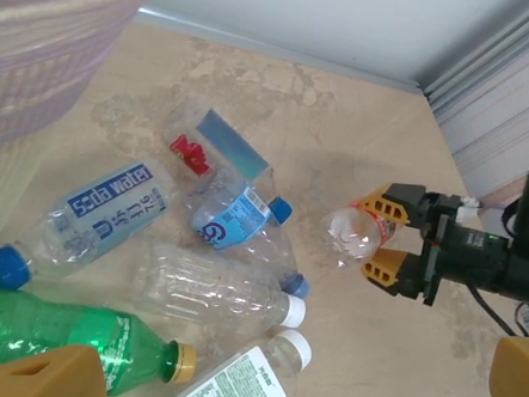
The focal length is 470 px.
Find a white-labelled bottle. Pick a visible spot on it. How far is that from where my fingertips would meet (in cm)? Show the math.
Where the fingertips would meet: at (292, 360), depth ~ 9.4 cm
White-labelled bottle: at (93, 218), depth ~ 36.3 cm
Ahead = object depth - fingertip depth = 36.3 - 9.4 = 26.9 cm
Right of the fingertips ~ -15.4 cm
Down from the fingertips ~ -1.3 cm
Total distance = sqrt(ahead**2 + right**2 + down**2) = sqrt(26.9**2 + (-15.4)**2 + (-1.3)**2) = 31.0 cm
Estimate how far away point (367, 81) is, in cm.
82.7
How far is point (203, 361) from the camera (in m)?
0.42
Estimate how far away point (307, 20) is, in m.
0.78
